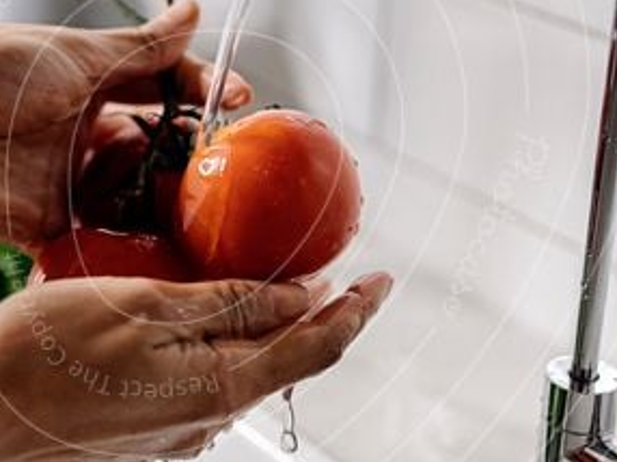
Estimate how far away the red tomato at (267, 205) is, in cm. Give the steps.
Edge pixels: (175, 198), (362, 198)
Actual size ≈ 5.3 cm
Apparent size = 362 - 175 = 187 px
Focal length ≈ 1530 px
Distance = focal length × actual size / apparent size = 1530 × 5.3 / 187 = 43.4 cm
